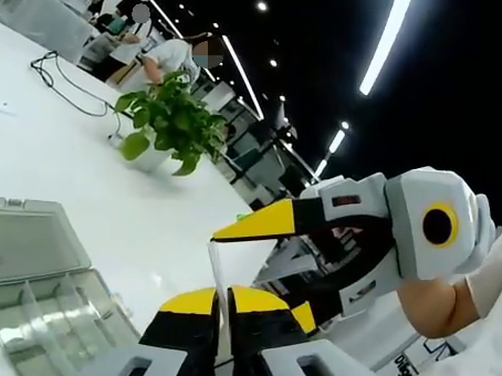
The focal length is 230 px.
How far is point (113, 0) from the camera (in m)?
3.399
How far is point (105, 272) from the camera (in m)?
0.311
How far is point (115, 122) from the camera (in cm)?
80.7
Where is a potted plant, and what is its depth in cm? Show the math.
Location: (170, 119)
Endpoints: (121, 150), (208, 111)
Size in the image = √((208 - 121)² + (150 - 111)²) = 95 px
Actual size ≈ 27.5 cm
Depth = focal length · actual size / size in the image = 230 · 27.5 / 95 = 66.6 cm
